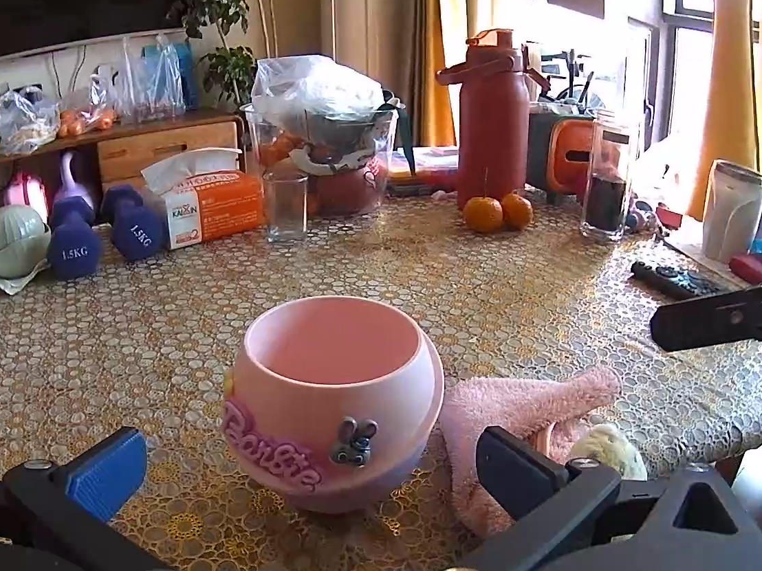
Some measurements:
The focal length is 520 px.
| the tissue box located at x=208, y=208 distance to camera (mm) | 614 |
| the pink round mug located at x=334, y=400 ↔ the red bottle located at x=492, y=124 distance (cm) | 57.5 |
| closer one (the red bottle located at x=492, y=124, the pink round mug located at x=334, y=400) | pink round mug |
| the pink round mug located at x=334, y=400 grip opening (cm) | 9.4 |
